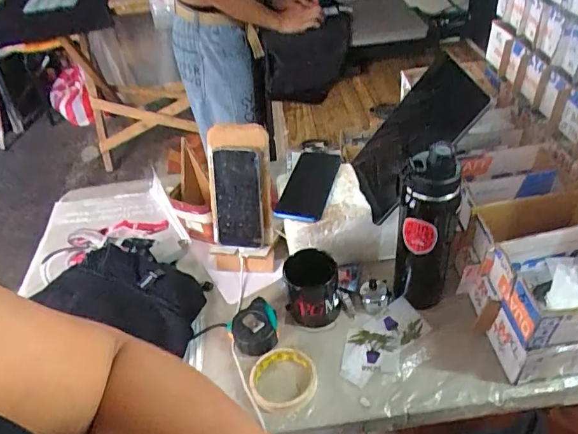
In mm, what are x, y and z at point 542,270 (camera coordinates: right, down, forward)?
(365, 76, 657)

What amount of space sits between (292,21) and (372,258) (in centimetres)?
96.7

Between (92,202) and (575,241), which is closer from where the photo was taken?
(575,241)

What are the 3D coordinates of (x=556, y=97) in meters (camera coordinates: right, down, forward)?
(0.450, -0.202, 0.769)

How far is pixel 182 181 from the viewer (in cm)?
91.8

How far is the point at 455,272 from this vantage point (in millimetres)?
742

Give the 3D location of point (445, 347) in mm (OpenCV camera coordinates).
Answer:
(231, 192, 681)

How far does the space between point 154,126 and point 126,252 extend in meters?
2.058

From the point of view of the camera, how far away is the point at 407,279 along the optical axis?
75.6 cm

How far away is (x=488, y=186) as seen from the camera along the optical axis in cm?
72.4

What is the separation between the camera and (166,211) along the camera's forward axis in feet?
3.338

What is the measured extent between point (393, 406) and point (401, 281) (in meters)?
0.204

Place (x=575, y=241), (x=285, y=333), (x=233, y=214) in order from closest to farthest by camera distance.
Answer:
(x=575, y=241) → (x=285, y=333) → (x=233, y=214)

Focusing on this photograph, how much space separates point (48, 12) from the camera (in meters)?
2.239

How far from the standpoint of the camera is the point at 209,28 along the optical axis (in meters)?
1.349

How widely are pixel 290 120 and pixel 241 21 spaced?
31.3 centimetres

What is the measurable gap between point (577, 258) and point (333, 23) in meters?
1.045

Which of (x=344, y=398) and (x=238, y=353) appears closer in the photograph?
(x=344, y=398)

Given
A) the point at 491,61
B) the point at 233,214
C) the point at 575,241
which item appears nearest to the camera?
the point at 575,241

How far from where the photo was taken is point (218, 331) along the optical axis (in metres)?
0.762

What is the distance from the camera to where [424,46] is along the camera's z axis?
1.558m

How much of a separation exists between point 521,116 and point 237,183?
54.3 cm
